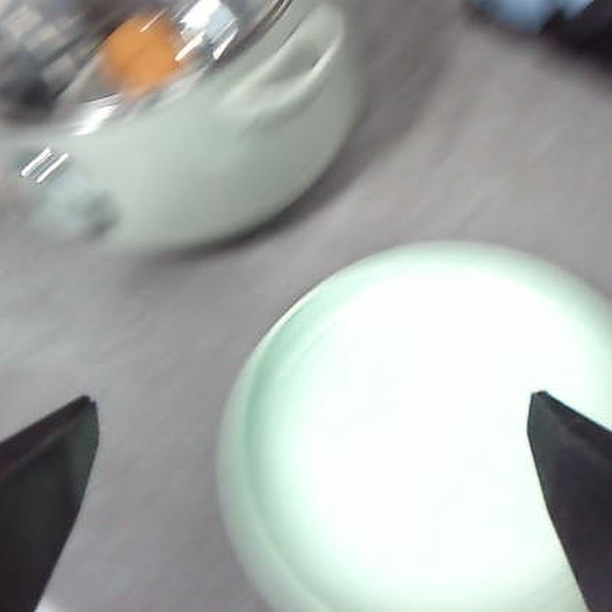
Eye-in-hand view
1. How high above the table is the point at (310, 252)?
approx. 0 mm
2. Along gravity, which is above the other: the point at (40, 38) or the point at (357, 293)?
the point at (40, 38)
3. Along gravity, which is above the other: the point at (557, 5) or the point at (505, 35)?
the point at (557, 5)
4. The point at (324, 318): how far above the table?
approx. 18 mm
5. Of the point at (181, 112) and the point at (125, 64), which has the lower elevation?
the point at (125, 64)
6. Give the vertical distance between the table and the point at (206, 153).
approx. 96 mm
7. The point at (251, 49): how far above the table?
approx. 129 mm
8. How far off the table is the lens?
approx. 334 mm
